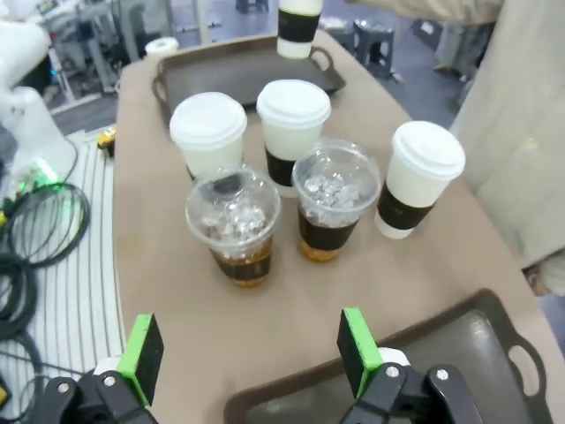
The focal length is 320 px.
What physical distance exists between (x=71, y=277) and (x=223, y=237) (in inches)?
18.91

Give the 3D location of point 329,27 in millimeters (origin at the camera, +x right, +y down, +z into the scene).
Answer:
(317, -1317, 1903)

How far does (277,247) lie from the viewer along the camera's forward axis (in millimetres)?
443

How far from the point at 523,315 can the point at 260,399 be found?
406 mm

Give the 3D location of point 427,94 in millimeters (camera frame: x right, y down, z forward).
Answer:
(1126, -979, 2195)

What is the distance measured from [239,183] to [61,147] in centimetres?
64.5

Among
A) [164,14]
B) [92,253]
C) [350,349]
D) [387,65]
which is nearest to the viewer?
[350,349]

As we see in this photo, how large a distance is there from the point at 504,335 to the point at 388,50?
2380 millimetres

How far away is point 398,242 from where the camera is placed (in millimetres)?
451

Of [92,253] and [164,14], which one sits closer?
[92,253]

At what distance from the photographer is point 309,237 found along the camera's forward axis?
374 mm

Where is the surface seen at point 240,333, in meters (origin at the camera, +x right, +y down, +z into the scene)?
(-0.052, 0.138, 0.373)

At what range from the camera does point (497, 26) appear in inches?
15.54

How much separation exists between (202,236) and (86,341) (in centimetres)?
40.8

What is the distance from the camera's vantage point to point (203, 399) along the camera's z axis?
1.064 feet

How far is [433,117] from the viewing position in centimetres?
203.1

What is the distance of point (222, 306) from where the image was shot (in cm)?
39.2

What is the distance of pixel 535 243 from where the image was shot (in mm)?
466

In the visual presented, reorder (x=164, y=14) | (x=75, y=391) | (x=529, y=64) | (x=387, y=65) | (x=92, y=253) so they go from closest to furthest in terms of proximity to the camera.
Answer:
(x=75, y=391), (x=529, y=64), (x=92, y=253), (x=164, y=14), (x=387, y=65)

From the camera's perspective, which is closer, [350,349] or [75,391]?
[75,391]

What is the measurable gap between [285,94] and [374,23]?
2.256 m

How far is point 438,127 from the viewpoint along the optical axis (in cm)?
35.0

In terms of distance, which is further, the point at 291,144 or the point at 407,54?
the point at 407,54
